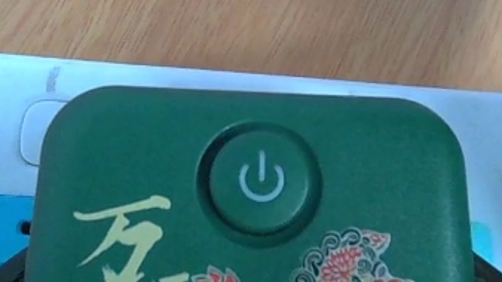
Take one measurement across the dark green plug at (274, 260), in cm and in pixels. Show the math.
Real span ≈ 5.4 cm
Endpoints: (26, 259), (471, 262)
Apparent span = √((471 − 26)² + (262 − 259)²) = 445 px
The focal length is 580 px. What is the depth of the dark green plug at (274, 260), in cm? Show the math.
Depth = focal length × real span / apparent span = 580 × 5.4 / 445 = 7.0 cm
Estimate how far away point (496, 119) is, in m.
0.14
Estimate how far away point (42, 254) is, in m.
0.07
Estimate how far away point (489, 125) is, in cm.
14.0
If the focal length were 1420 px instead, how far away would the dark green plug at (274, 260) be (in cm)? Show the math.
Depth = focal length × real span / apparent span = 1420 × 5.4 / 445 = 17.2 cm
